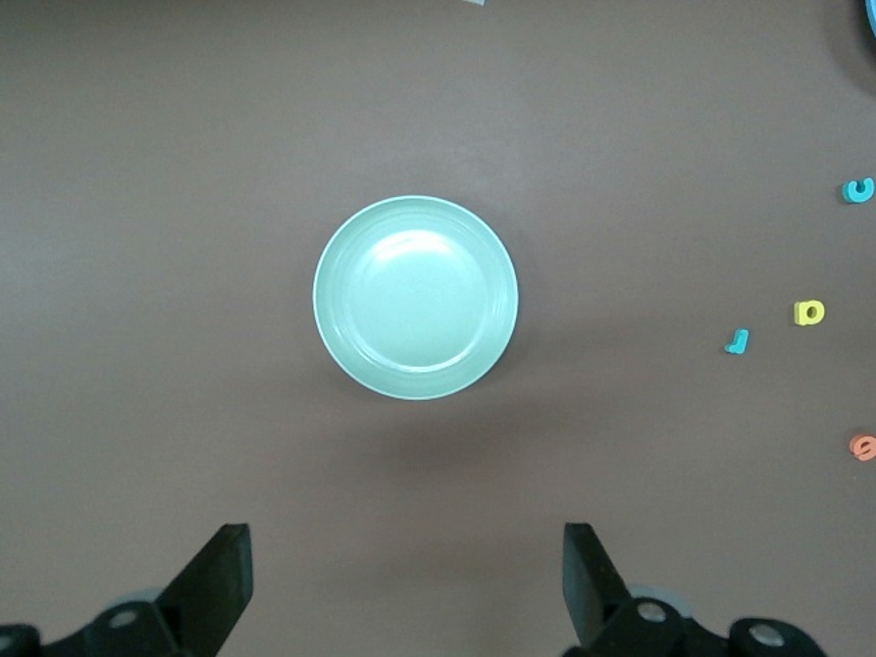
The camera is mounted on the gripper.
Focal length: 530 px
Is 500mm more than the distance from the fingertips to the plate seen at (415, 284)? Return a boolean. True
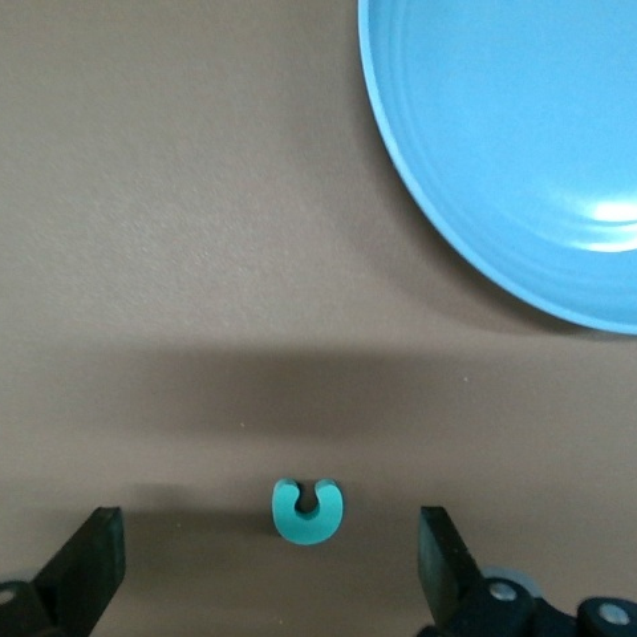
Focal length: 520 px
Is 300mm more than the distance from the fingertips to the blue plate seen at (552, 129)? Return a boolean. True
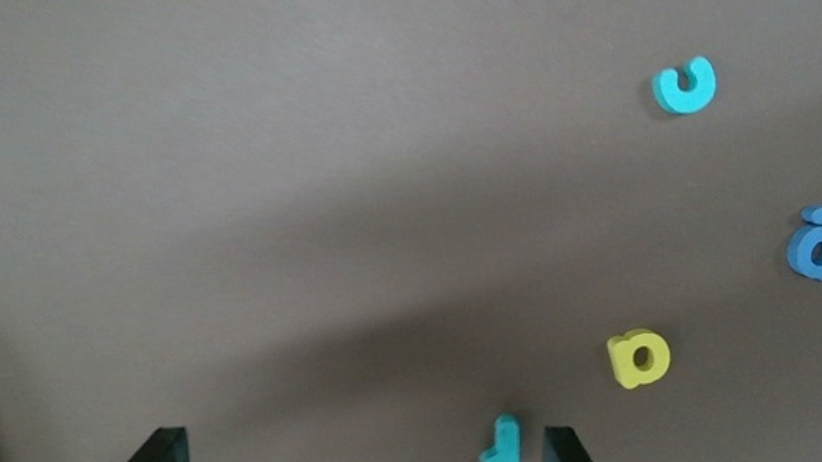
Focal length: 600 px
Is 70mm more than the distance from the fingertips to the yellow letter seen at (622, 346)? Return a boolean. False
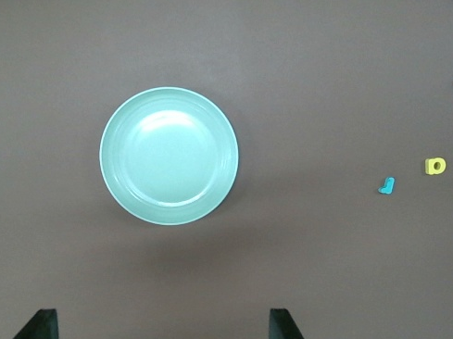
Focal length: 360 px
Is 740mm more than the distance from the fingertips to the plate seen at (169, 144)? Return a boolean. True
